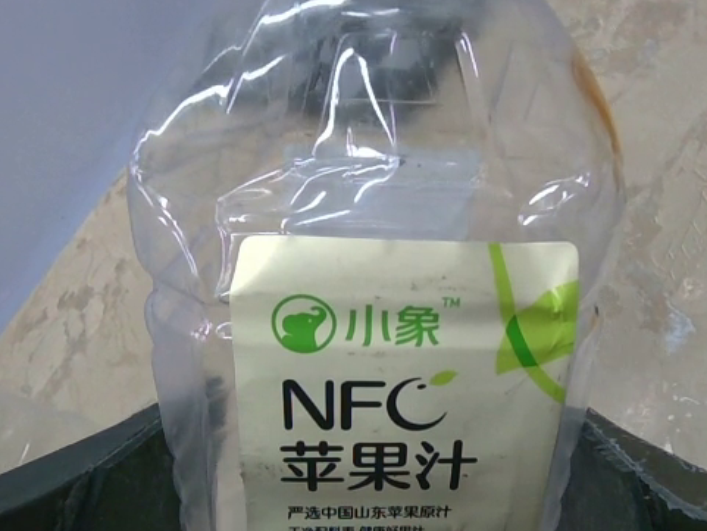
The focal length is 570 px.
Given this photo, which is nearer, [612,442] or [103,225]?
[612,442]

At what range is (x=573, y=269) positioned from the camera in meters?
0.083

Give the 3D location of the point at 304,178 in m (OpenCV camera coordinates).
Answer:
(-0.007, -0.013, 0.090)

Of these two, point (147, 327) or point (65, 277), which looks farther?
point (65, 277)

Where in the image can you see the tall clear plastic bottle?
[371,239]

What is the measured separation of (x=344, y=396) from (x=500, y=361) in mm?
24

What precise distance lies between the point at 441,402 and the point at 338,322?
20mm

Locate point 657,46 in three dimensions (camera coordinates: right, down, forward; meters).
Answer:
(0.202, -0.146, 0.371)

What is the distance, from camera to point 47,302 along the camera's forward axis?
57.5 cm

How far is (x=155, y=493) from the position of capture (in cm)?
10.9

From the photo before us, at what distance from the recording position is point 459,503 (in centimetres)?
9.2

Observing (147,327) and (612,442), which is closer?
(612,442)

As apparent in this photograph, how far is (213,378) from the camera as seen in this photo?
0.089 m

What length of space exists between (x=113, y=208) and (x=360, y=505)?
57.3cm

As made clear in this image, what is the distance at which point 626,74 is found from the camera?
37.2 cm

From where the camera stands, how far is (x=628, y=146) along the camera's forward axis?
1.125 ft

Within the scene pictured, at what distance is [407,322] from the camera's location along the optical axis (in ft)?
0.271

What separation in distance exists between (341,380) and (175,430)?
0.040 meters
